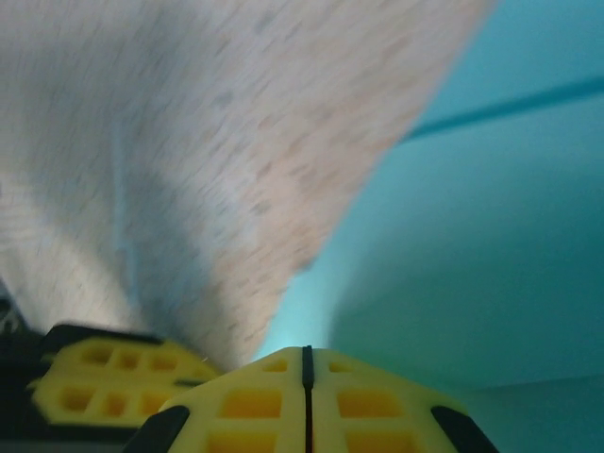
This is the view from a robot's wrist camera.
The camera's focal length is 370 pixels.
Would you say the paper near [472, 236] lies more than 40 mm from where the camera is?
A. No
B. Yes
B
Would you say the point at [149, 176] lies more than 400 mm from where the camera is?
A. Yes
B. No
B
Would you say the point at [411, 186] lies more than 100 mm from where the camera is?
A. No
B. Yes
A
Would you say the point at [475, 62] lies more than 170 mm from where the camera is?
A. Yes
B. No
B
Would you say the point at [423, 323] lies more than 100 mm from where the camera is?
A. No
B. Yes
A
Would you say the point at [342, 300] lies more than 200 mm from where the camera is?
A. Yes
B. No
B
